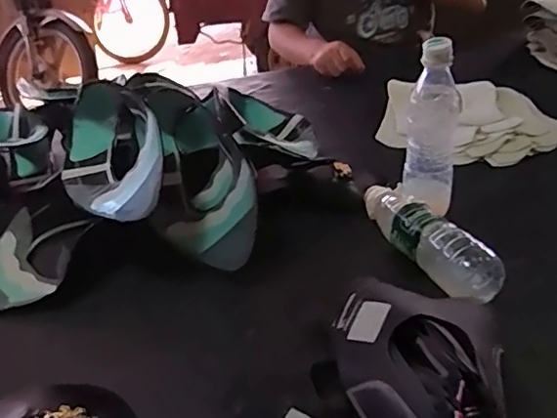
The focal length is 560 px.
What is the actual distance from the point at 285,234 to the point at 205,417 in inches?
11.72

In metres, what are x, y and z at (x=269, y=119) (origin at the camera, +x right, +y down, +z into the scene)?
(-0.016, -0.154, 0.966)

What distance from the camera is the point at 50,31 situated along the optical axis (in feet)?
8.575

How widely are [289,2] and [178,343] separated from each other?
3.575ft

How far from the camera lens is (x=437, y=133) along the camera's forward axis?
707 mm

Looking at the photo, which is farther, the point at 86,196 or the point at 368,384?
the point at 86,196

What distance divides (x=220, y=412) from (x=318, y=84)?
0.856 m

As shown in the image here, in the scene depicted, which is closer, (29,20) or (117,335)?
(117,335)

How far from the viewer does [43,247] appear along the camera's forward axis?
2.325 feet

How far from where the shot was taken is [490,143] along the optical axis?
897 mm

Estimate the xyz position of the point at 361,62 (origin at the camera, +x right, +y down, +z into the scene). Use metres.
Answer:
(0.175, -0.312, 1.191)

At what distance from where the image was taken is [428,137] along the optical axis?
2.325ft

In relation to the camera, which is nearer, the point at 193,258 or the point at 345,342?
the point at 345,342

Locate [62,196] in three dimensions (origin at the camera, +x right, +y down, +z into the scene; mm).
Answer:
(-282, -16, 731)

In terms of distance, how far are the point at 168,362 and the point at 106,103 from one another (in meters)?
0.404

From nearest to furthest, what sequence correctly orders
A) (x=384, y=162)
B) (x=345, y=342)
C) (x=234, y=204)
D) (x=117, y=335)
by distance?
1. (x=345, y=342)
2. (x=117, y=335)
3. (x=234, y=204)
4. (x=384, y=162)

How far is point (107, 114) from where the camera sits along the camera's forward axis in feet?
2.613

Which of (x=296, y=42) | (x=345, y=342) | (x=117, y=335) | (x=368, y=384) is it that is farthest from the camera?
(x=296, y=42)

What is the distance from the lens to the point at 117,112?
0.803 metres

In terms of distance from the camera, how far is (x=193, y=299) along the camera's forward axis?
2.048ft

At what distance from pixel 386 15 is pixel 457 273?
101.4 cm

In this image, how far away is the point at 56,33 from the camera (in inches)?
103.82

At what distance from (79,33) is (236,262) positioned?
236.9 centimetres
